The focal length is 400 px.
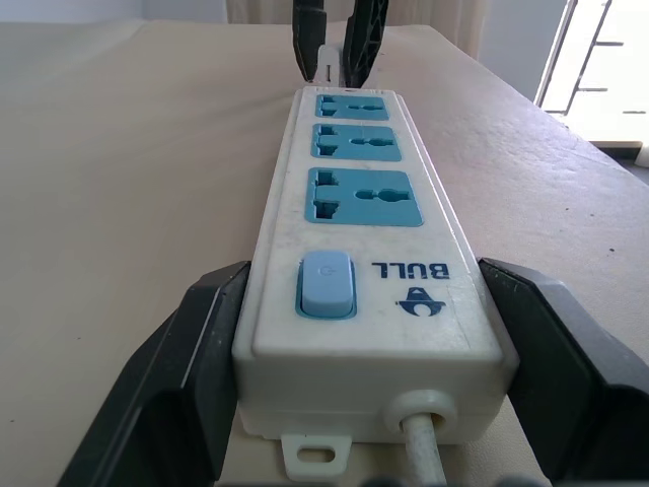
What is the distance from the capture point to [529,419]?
0.243 ft

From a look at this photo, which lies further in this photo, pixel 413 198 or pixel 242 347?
pixel 413 198

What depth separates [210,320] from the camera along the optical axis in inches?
2.74

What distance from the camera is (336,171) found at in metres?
0.136

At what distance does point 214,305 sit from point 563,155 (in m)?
0.236

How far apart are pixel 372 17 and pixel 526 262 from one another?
0.577 ft

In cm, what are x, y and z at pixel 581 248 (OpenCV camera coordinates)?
(10.5, 0.1, 16.2)

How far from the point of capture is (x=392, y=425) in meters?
0.083

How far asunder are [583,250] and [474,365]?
4.60 inches

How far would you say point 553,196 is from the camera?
19.5 cm

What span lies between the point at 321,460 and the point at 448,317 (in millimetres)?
43

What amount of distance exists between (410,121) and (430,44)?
1.142 feet

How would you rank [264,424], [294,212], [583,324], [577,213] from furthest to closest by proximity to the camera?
[577,213] > [294,212] > [264,424] > [583,324]

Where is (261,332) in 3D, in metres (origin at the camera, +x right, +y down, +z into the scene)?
(-0.012, 0.017, 0.078)

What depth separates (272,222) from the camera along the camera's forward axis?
0.368 feet

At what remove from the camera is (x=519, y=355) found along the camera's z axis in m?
0.077

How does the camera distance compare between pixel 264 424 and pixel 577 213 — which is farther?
pixel 577 213

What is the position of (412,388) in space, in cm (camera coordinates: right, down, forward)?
(1.7, 2.9, 7.9)

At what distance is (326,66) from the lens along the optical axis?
0.270m

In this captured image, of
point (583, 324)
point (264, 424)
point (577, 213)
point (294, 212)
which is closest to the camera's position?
point (583, 324)

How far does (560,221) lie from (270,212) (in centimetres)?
13.6

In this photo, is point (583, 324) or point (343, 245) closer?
point (583, 324)

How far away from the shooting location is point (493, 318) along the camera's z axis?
0.272ft
